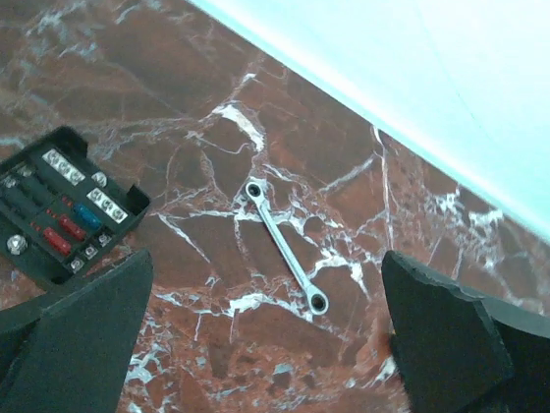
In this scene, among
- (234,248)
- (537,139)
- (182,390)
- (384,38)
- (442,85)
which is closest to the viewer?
(182,390)

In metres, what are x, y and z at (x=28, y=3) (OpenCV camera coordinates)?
(-0.215, -0.177, 0.330)

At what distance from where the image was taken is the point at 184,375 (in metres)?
0.28

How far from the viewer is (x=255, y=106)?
1.362 feet

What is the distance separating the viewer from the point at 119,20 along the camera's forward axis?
0.37 metres

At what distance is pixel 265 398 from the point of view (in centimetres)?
29.8

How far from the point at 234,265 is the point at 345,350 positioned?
13.0cm

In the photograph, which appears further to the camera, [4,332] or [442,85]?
[442,85]

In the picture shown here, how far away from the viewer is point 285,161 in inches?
16.01

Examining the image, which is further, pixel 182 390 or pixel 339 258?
pixel 339 258

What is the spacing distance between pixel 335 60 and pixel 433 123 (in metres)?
0.17

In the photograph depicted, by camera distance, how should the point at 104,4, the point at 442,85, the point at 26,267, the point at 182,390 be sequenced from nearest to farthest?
the point at 26,267, the point at 182,390, the point at 104,4, the point at 442,85

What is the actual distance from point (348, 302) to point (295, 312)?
0.208 feet

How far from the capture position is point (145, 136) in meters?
0.34

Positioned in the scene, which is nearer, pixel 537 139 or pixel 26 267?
pixel 26 267

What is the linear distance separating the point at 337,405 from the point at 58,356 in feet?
0.96

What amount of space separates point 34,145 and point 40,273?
0.09m

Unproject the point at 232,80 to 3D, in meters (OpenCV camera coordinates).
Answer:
(-0.046, -0.136, 0.413)

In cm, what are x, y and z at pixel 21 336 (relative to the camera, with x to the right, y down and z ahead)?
(-5.1, 2.6, 7.6)

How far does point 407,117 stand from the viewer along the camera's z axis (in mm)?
529

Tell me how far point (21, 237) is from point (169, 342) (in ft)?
0.40

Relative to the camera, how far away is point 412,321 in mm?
119

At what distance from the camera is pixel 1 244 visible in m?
0.24
